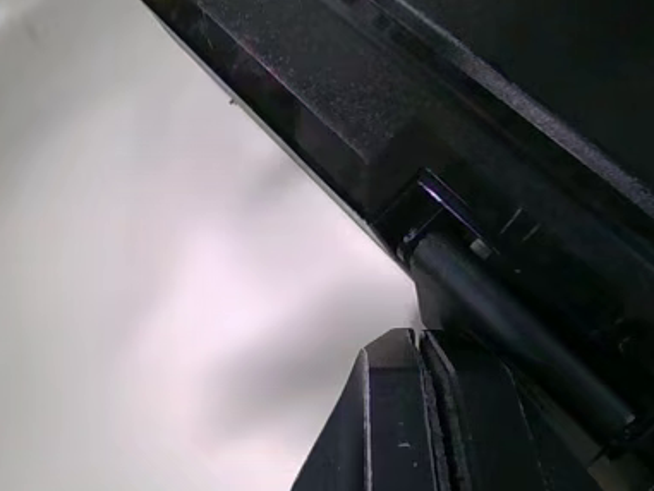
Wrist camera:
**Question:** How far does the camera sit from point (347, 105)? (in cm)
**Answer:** It's roughly 9.5 centimetres from the lens.

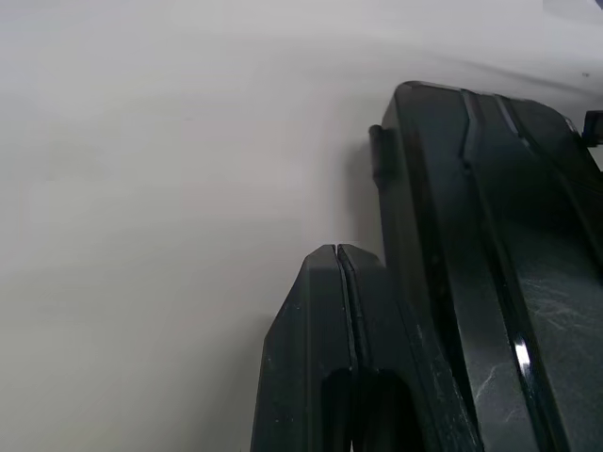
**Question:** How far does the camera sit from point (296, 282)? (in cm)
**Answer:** It's roughly 7.5 centimetres from the lens.

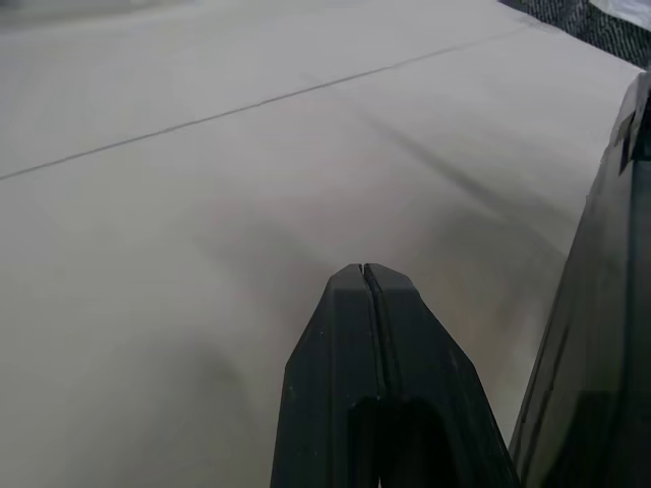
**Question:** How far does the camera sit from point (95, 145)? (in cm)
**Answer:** It's roughly 20.1 centimetres from the lens.

